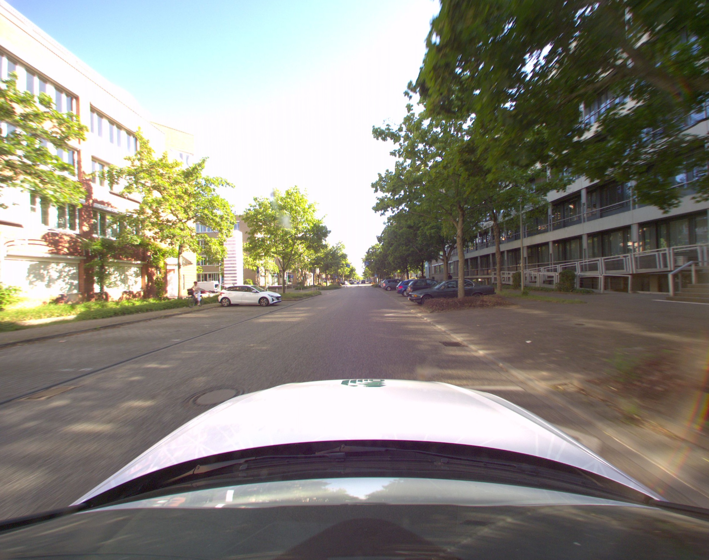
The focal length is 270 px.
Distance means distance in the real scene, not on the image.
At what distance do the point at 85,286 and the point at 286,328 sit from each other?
55.5 ft

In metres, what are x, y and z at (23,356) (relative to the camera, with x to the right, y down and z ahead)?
(-7.64, 1.76, 6.02)

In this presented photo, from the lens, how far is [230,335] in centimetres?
815

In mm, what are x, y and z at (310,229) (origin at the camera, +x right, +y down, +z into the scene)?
(-4371, -4335, 23831)

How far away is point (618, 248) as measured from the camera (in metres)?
20.7

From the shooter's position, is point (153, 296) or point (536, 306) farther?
point (153, 296)

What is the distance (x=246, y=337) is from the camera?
25.2 feet

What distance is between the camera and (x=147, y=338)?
792 cm

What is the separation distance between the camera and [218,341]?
7271mm

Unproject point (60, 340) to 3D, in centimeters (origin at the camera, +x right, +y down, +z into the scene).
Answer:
(-885, 183, 787)

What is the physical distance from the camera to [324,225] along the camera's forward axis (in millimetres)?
25826

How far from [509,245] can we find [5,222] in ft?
130

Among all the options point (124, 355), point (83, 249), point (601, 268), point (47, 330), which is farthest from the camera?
point (601, 268)

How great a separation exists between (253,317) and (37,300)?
497 inches

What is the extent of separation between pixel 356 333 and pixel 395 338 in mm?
1258

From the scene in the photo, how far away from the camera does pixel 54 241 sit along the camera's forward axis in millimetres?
15250

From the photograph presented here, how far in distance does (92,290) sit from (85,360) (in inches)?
631

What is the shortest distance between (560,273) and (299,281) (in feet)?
199

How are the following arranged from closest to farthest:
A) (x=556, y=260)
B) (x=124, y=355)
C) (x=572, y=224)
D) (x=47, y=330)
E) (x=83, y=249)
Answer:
(x=124, y=355), (x=47, y=330), (x=83, y=249), (x=572, y=224), (x=556, y=260)

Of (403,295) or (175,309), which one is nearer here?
(175,309)

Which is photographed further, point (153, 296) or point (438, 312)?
point (153, 296)

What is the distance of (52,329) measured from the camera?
950 cm

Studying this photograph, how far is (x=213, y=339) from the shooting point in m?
7.60
